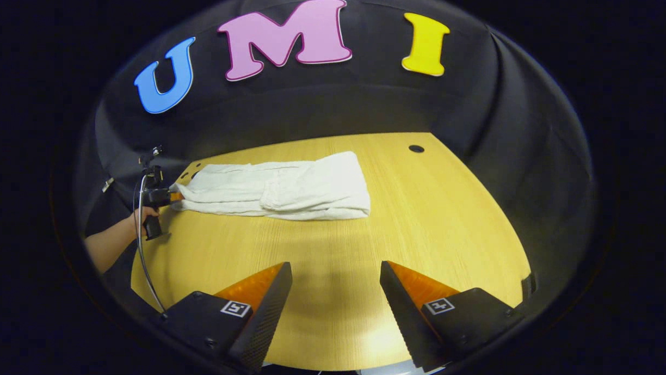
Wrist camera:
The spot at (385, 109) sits 0.542m from the camera.
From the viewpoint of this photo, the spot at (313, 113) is 0.538m away.
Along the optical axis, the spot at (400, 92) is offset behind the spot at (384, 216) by 0.117m.
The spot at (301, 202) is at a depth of 0.350m.
